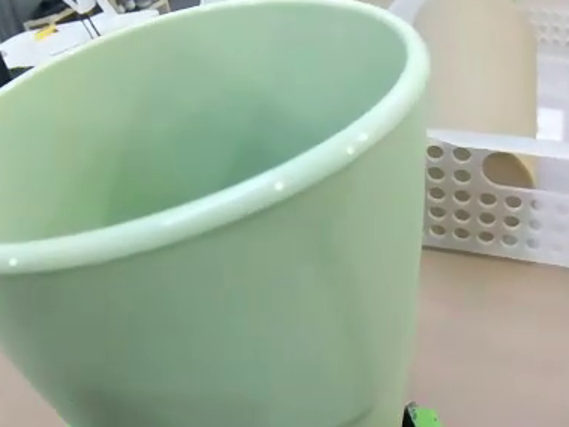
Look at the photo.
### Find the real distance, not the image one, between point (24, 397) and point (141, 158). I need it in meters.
around 0.184 meters

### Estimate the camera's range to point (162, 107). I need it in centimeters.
around 11.6 centimeters

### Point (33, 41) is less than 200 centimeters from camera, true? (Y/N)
Y

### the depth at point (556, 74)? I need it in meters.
around 0.412 meters

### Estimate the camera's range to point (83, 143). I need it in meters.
around 0.109 meters

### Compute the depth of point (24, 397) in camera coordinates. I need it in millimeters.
around 238 millimeters

